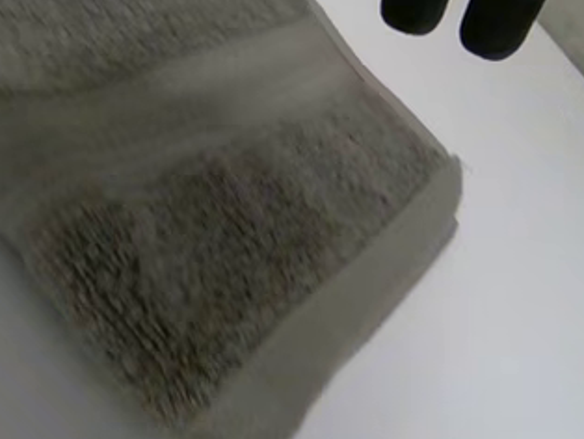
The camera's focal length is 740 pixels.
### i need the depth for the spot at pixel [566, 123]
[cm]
Close to 53.4 centimeters.

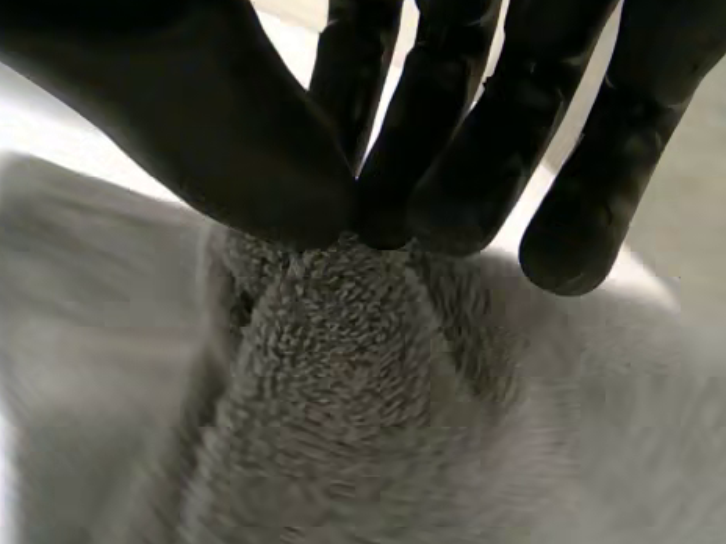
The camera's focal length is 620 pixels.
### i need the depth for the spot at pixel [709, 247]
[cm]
Close to 66.8 centimeters.

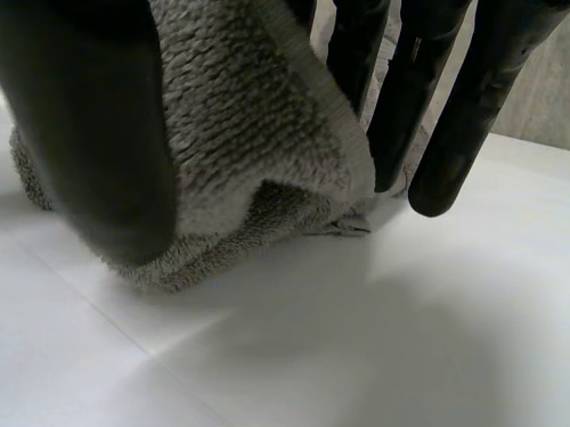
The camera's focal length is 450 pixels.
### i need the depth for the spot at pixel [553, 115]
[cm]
Close to 52.4 centimeters.

